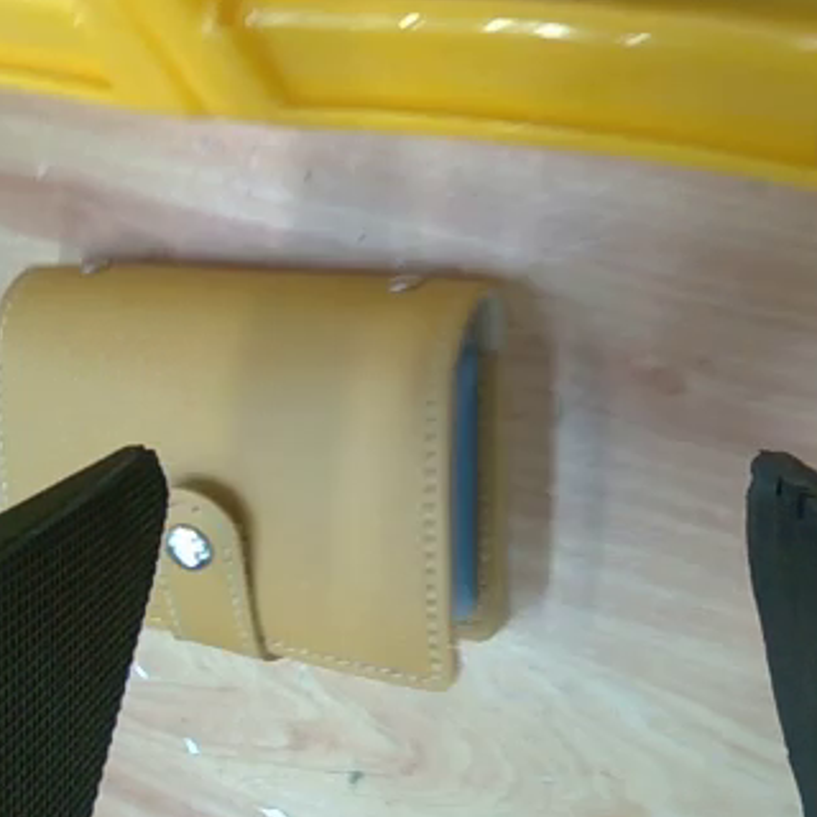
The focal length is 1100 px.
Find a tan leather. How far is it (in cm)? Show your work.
Location: (271, 376)
Edges: (241, 652), (256, 272)
Apparent size = √((256 − 241)² + (652 − 272)²) = 380 px
Real size ≈ 7.4 cm
Depth = focal length × real size / apparent size = 1100 × 7.4 / 380 = 21.4 cm
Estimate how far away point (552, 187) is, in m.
0.20
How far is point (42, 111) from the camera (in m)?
0.24
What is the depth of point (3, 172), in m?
0.25
